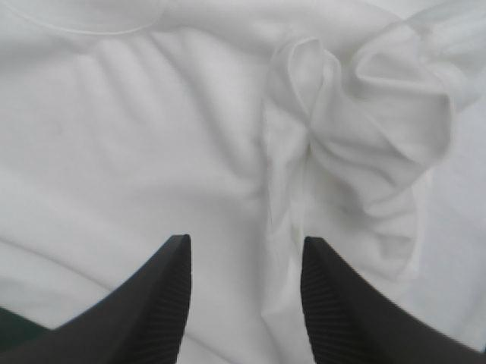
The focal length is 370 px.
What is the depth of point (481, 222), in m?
0.170
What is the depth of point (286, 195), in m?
0.189
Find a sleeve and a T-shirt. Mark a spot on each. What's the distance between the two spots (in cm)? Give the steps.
Sleeve: at (358, 124), depth ≈ 16.4 cm
T-shirt: at (252, 127), depth ≈ 18.8 cm
Gap across the image ≈ 4.6 cm
Depth gap = 18.8 - 16.4 = 2.4 cm
Straight-line distance = sqrt(gap across the image^2 + depth gap^2) = sqrt(4.6^2 + 2.4^2) = 5.2 cm
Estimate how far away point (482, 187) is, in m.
0.167
